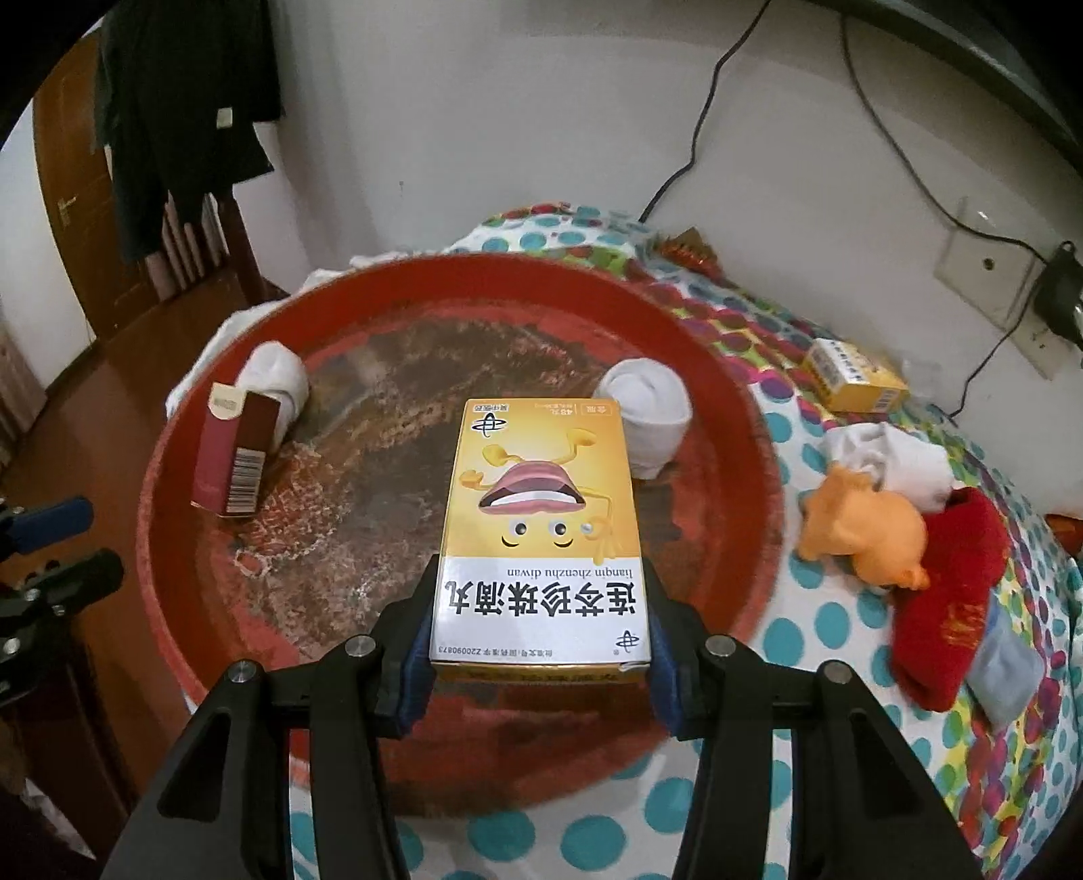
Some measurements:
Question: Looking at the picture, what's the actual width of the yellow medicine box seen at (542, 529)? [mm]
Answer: 51mm or so.

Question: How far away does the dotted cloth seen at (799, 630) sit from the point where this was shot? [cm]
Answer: Maybe 15.5cm.

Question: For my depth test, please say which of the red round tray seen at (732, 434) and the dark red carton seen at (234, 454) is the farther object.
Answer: My answer is the red round tray.

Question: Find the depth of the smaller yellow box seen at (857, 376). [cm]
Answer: That's 23.1cm.

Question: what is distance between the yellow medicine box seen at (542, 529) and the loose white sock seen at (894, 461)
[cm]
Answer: Looks like 20.9cm.

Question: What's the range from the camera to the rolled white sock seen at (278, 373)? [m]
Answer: Its depth is about 0.199m.

